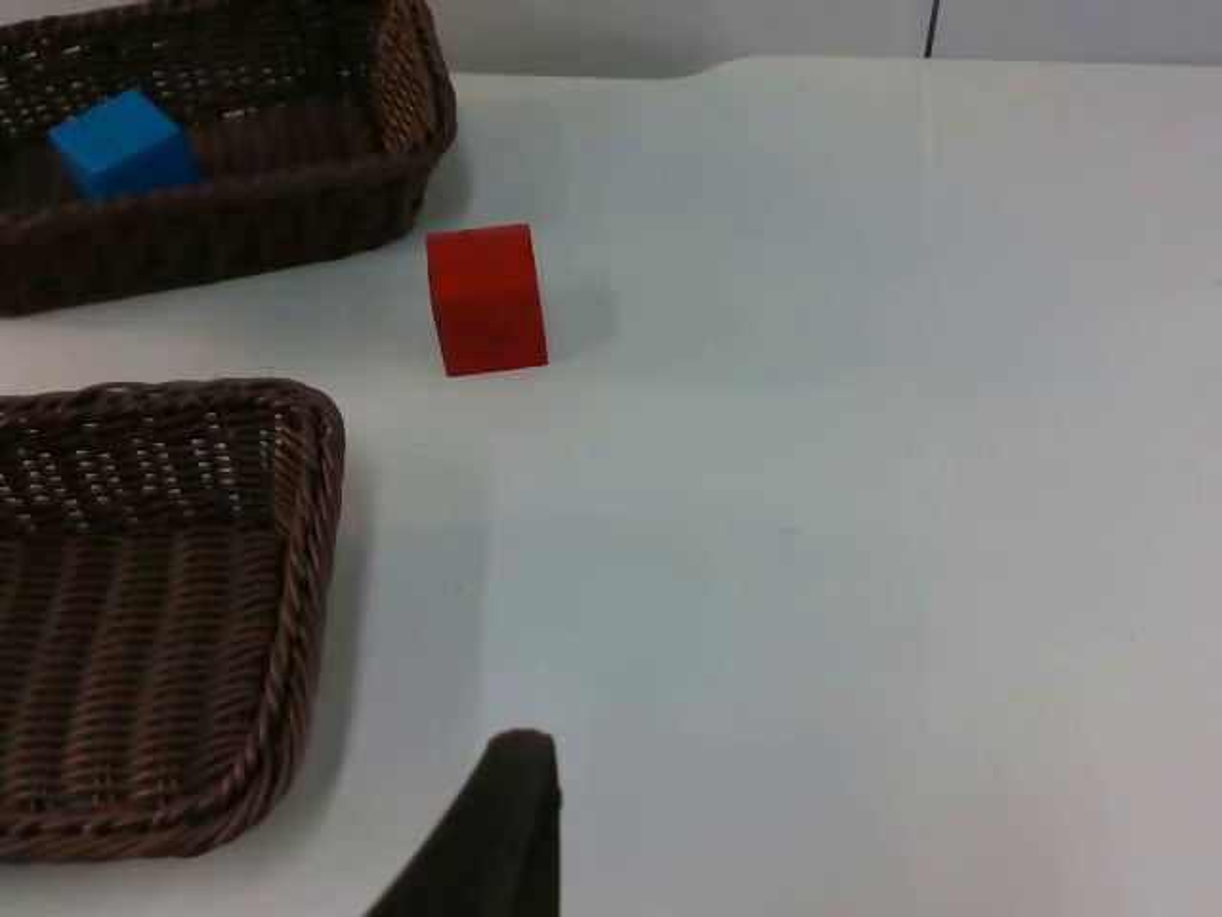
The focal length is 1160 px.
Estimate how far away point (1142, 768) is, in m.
0.412
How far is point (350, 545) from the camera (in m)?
0.494
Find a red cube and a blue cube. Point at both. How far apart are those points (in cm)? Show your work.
Red cube: pixel (482, 268), depth ~ 53.4 cm
Blue cube: pixel (121, 148), depth ~ 57.2 cm
Difference across the image ~ 19.1 cm
Depth difference = 57.2 - 53.4 = 3.8 cm
Straight-line distance = sqrt(difference across the image**2 + depth difference**2) = sqrt(19.1**2 + 3.8**2) = 19.5 cm
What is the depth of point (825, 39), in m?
0.714
